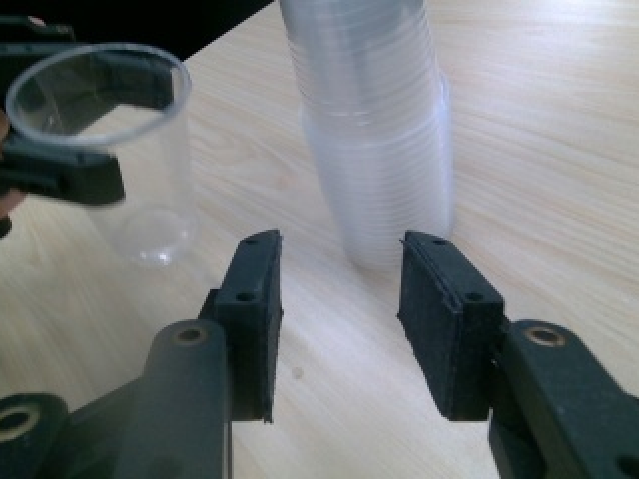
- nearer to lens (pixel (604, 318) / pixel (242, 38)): pixel (604, 318)
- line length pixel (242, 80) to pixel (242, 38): 10 cm
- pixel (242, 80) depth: 45 cm
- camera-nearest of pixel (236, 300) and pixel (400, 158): pixel (236, 300)
